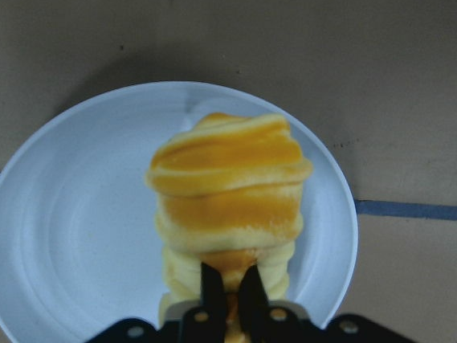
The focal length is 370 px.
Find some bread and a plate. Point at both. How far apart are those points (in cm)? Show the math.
Bread: at (227, 177), depth ≈ 13.5 cm
Plate: at (70, 242), depth ≈ 21.3 cm
Offset in the image plane ≈ 9.5 cm
Depth offset = 21.3 - 13.5 = 7.8 cm
Total distance = sqrt(offset in the image plane^2 + depth offset^2) = sqrt(9.5^2 + 7.8^2) = 12.3 cm
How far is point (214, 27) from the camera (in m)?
0.188
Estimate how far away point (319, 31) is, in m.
0.194
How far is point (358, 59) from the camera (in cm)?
20.1
